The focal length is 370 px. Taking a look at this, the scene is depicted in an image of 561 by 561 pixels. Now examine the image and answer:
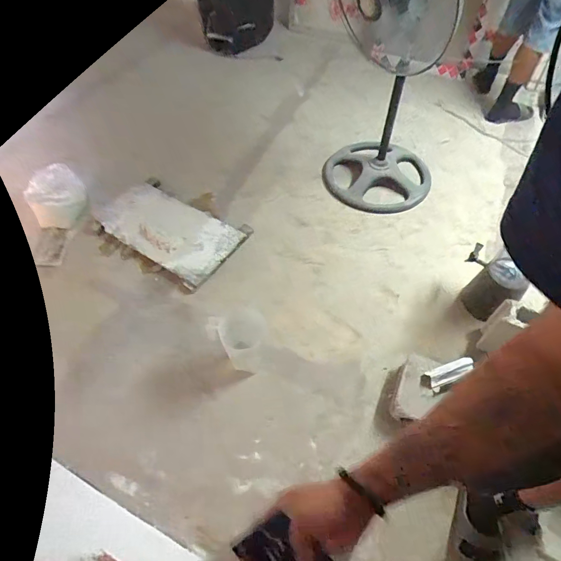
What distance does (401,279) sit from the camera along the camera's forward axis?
138.9 cm

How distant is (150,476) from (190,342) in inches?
15.30

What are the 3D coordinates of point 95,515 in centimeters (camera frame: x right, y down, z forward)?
(-48.1, 61.1, 97.4)

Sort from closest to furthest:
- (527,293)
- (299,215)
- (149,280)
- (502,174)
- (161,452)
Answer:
1. (161,452)
2. (527,293)
3. (149,280)
4. (299,215)
5. (502,174)

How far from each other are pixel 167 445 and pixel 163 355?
27.0 cm

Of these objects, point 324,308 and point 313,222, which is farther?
point 313,222

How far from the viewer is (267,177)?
1.604 metres

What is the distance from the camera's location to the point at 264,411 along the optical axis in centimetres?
111.7

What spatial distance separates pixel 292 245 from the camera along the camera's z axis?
146.7 cm

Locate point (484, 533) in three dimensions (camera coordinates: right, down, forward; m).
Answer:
(0.486, 0.603, 0.892)

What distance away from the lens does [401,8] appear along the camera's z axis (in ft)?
3.541

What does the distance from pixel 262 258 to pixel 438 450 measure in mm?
1117

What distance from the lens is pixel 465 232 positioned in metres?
1.511

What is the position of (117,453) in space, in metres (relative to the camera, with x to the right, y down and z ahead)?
(-0.460, 0.486, 1.054)

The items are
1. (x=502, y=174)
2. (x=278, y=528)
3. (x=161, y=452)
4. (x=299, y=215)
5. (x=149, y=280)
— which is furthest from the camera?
(x=502, y=174)

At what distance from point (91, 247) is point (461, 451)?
1416 millimetres

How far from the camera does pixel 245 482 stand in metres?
1.025

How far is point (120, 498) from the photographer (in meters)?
1.004

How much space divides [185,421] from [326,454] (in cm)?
42.1

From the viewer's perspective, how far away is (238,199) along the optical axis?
5.152ft

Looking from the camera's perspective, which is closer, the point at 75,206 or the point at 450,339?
the point at 450,339

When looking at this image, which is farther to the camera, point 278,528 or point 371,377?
point 371,377

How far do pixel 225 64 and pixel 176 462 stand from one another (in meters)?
2.028
